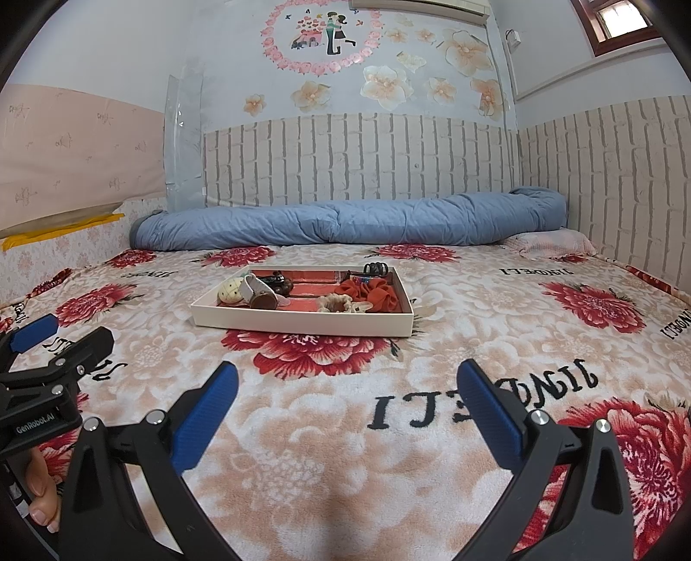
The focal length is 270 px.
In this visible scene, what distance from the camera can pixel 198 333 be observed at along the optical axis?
1.157 ft

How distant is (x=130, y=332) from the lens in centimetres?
33.3

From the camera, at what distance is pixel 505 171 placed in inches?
48.78

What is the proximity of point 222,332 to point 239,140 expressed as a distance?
1.30 m

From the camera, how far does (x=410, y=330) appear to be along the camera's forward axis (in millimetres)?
349

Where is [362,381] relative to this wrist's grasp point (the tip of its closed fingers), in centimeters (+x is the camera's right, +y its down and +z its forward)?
(1.6, 6.7, 13.8)

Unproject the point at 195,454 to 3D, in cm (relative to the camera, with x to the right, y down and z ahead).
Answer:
(-4.9, 5.6, 6.3)

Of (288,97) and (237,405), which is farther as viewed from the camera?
(288,97)

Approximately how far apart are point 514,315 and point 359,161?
45.13 inches

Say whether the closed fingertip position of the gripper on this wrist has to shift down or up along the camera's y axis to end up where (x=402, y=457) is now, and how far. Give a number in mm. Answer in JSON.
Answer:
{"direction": "down", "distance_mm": 96}

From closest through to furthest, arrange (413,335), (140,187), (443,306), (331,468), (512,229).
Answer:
(331,468) → (413,335) → (443,306) → (512,229) → (140,187)

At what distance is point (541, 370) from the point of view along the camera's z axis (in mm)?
239

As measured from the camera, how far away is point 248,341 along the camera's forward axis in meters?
0.34

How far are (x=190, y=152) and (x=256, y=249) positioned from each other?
0.95 meters

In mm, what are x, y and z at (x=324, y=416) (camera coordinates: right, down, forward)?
(-19, 119, 217)

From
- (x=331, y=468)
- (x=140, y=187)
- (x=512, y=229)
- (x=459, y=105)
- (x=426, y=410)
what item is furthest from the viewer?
(x=459, y=105)

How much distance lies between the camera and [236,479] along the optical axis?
141 mm

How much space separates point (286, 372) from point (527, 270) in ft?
2.23

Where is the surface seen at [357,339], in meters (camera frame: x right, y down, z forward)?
(0.015, 0.076, 0.356)

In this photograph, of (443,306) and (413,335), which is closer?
(413,335)

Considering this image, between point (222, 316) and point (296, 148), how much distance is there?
1176mm

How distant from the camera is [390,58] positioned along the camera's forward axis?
41.96 inches

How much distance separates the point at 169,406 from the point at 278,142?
137.1 cm

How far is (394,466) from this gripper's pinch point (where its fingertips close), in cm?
10.8

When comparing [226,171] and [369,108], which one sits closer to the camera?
[369,108]

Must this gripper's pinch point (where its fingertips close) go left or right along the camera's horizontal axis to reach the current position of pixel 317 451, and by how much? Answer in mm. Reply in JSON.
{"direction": "left", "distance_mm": 23}

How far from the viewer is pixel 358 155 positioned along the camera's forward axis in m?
1.26
